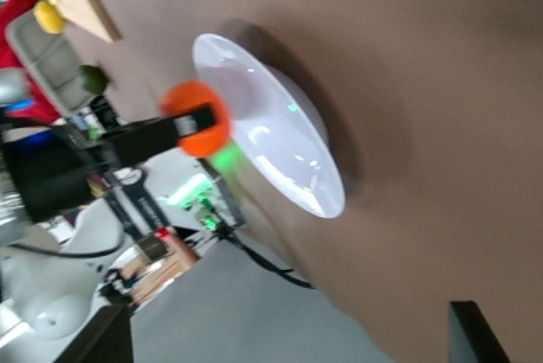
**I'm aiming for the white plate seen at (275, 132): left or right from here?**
Left.

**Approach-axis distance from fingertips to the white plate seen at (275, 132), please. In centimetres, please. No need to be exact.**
About 42 centimetres.

